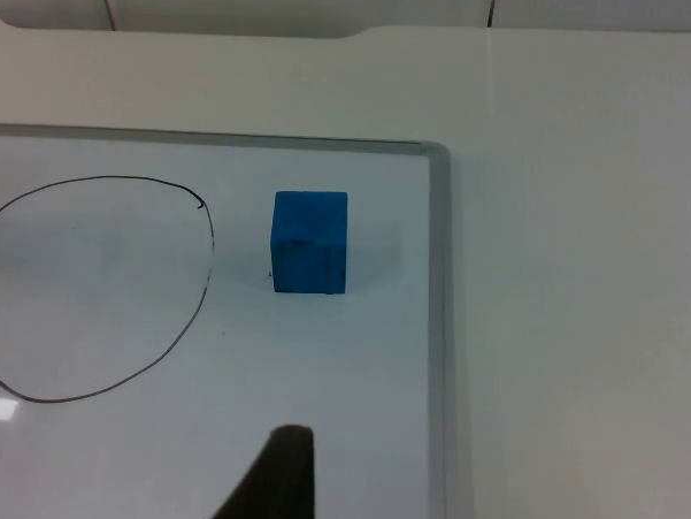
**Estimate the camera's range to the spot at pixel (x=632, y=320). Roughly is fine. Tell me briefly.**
From the viewpoint of this photo, the spot at pixel (x=632, y=320) is 18 inches away.

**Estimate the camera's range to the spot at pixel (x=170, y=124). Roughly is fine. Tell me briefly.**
From the viewpoint of this photo, the spot at pixel (x=170, y=124) is 24 inches away.

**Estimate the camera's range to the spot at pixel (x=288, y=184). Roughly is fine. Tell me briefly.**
From the viewpoint of this photo, the spot at pixel (x=288, y=184) is 22 inches away.

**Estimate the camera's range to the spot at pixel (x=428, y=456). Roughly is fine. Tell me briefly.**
From the viewpoint of this photo, the spot at pixel (x=428, y=456) is 15 inches away.

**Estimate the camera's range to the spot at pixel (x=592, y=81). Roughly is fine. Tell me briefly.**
From the viewpoint of this photo, the spot at pixel (x=592, y=81) is 26 inches away.

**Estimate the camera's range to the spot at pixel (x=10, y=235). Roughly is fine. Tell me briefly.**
From the viewpoint of this photo, the spot at pixel (x=10, y=235) is 20 inches away.

